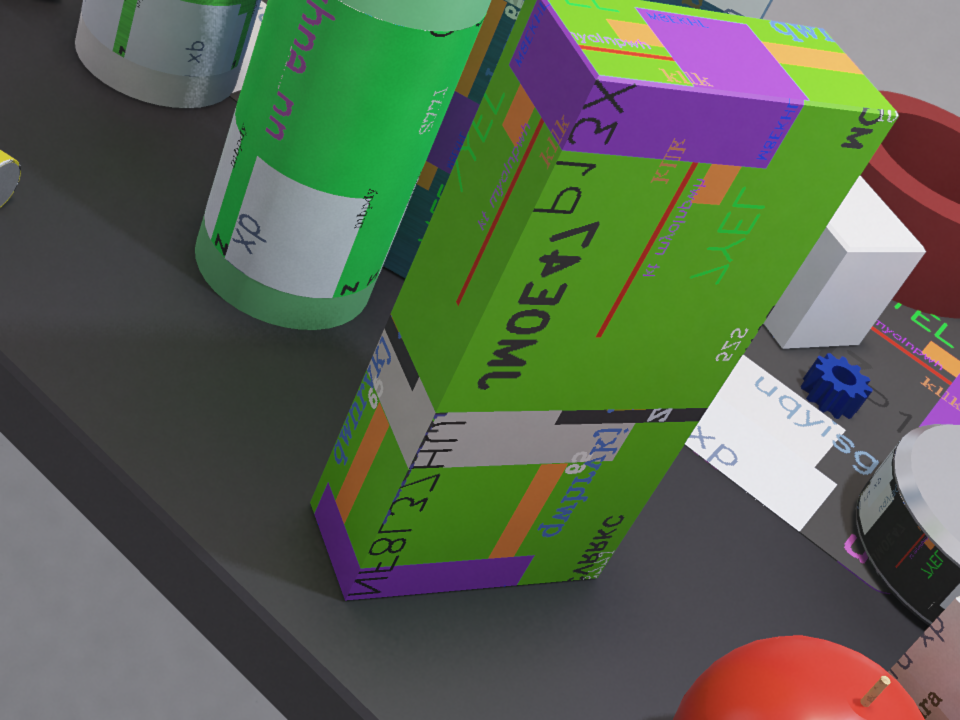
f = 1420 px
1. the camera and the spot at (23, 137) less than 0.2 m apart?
no
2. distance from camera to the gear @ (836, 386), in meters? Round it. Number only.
0.56
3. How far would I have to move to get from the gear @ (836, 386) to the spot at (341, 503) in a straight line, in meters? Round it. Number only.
0.23
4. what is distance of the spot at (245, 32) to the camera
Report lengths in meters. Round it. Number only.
0.56
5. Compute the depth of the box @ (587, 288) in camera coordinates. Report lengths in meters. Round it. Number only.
0.35
